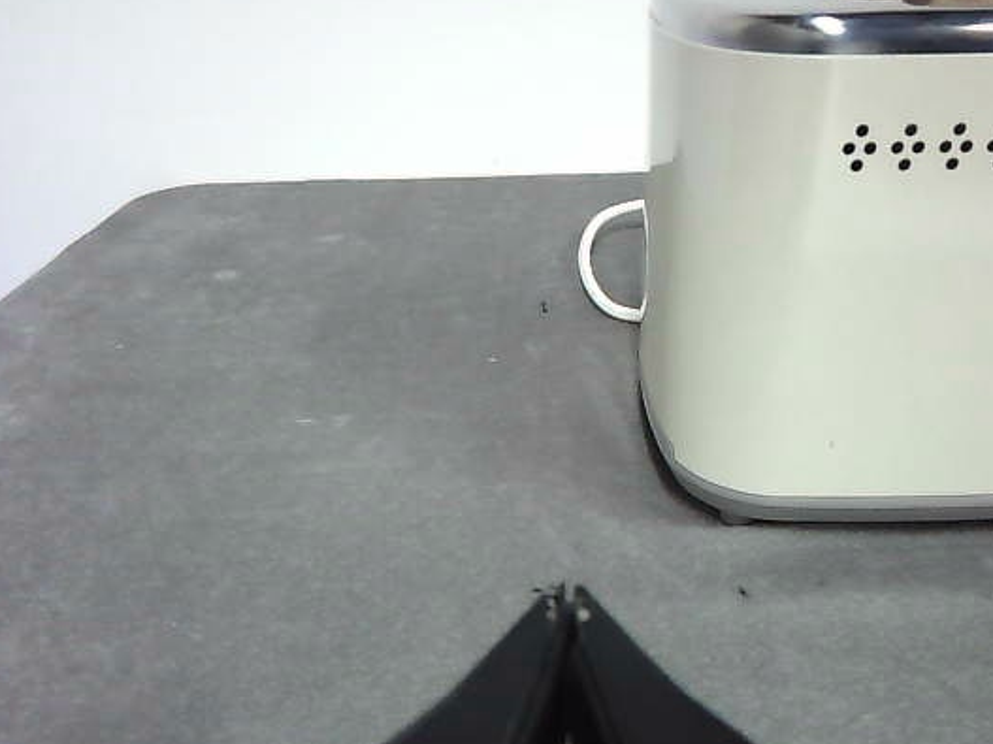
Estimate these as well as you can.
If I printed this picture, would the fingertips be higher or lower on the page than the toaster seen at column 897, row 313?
lower
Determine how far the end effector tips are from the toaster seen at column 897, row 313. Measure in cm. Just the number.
19
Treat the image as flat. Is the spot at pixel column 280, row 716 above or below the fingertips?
below
